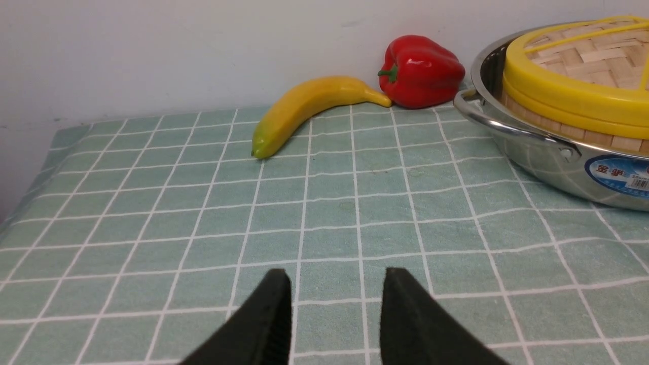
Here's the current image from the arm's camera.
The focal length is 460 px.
**Question:** The spot at pixel (359, 190) is how far from the camera? No need to be exact.
**Answer:** 426 millimeters

**Question:** The spot at pixel (412, 208) is how far from the camera? No need to be exact.
**Answer:** 393 millimeters

**Question:** The spot at pixel (474, 311) is how far from the camera? No need to be exact.
**Answer:** 301 millimeters

**Question:** The spot at pixel (360, 340) is how far from the camera? No need to be exact.
**Answer:** 295 millimeters

**Question:** The spot at pixel (395, 247) is how far from the camera? No need to be exact.
**Answer:** 358 millimeters

**Question:** The spot at pixel (128, 290) is how far from the camera? No need to be exact.
**Answer:** 353 millimeters

**Question:** Between the spot at pixel (474, 311) and the spot at pixel (395, 247), what's the distance? No need to be exact.
**Answer:** 79 millimeters

